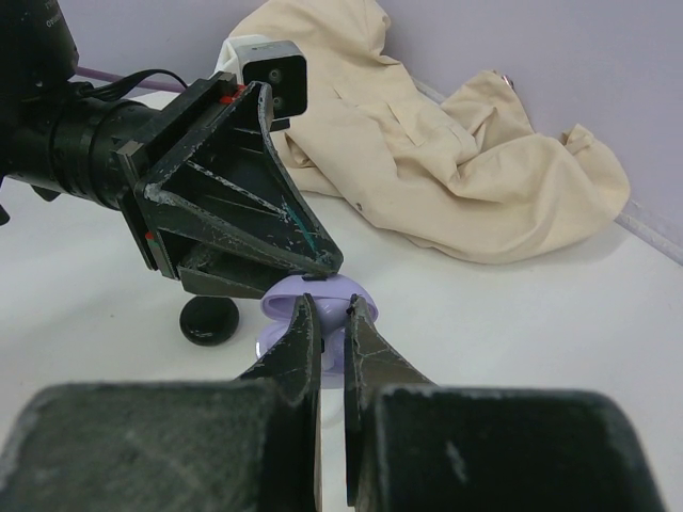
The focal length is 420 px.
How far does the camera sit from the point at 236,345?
1.152ft

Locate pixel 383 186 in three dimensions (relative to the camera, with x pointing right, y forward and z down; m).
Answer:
(0.044, 0.435, -0.074)

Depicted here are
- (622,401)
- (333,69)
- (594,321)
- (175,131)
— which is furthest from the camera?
(333,69)

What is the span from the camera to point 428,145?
1.557 feet

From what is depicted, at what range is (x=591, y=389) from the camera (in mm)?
350

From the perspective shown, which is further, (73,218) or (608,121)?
(608,121)

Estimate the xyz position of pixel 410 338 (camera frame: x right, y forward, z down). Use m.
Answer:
(0.061, 0.369, 0.072)

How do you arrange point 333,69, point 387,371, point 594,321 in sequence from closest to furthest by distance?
1. point 387,371
2. point 594,321
3. point 333,69

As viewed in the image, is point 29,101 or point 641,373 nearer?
point 29,101

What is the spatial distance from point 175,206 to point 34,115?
108mm

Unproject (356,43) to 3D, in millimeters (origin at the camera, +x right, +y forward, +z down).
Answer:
(22, 592, -306)

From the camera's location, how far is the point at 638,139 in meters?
0.44

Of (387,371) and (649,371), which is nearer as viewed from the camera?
(387,371)

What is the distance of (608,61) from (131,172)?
1.586 ft

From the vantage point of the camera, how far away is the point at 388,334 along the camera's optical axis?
0.37m

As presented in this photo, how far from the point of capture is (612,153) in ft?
1.41

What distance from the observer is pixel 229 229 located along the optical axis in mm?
165

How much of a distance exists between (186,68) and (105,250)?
377mm

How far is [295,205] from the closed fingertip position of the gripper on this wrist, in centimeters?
5.6

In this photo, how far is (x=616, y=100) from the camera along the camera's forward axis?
442 millimetres

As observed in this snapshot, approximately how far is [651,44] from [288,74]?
373 millimetres

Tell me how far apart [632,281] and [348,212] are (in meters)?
0.31

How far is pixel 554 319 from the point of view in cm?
39.4

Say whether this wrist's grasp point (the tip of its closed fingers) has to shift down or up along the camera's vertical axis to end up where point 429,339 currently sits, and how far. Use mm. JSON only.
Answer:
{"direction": "down", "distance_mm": 56}

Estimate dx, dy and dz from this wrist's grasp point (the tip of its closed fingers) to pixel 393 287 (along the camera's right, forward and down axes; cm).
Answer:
(5.2, 25.4, 1.2)

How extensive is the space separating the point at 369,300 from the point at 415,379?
0.09 metres

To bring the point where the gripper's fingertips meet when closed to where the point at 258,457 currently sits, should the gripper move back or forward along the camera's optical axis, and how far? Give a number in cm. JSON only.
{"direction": "back", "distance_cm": 11.8}
